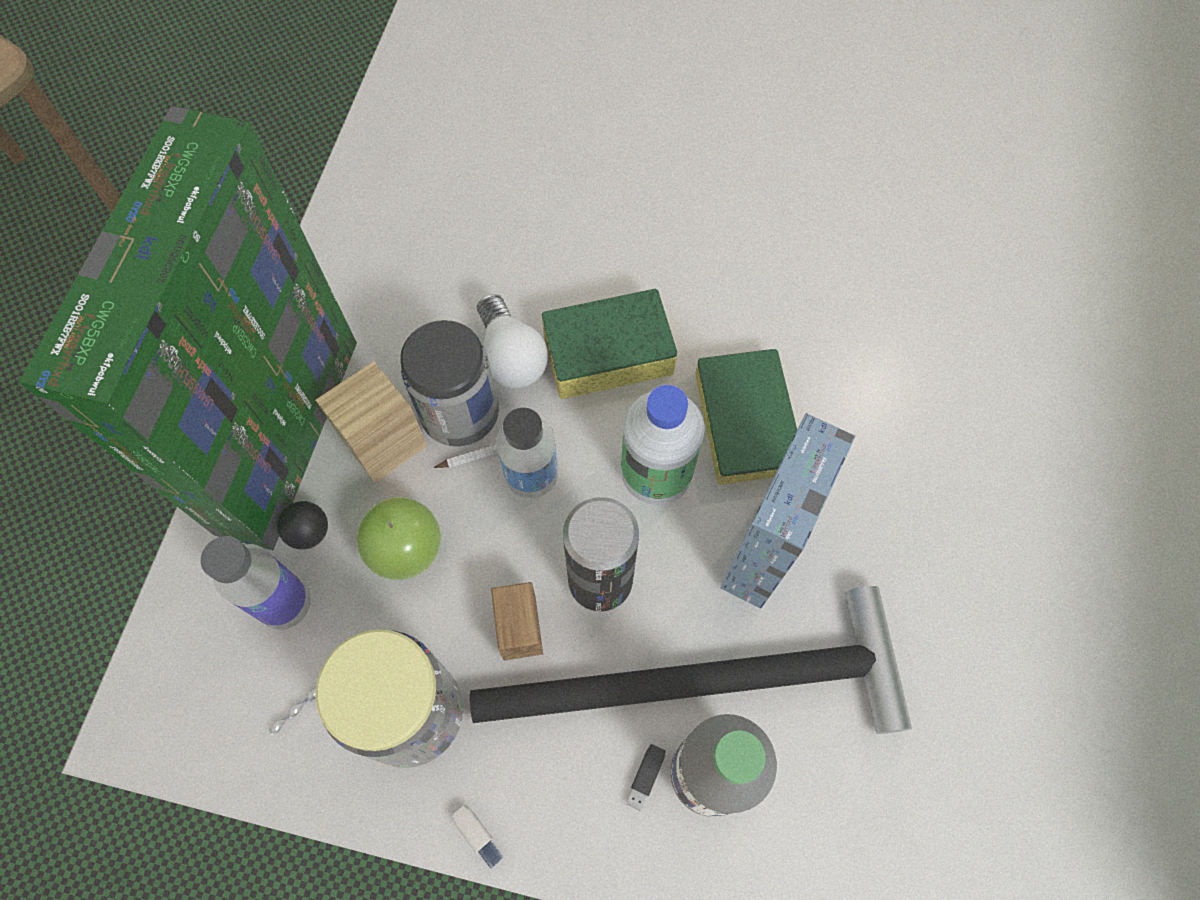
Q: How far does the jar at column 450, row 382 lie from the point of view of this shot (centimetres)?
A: Around 71.5 centimetres.
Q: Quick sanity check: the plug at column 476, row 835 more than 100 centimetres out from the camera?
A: no
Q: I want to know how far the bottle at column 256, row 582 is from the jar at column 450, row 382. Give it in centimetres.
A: About 20.2 centimetres apart.
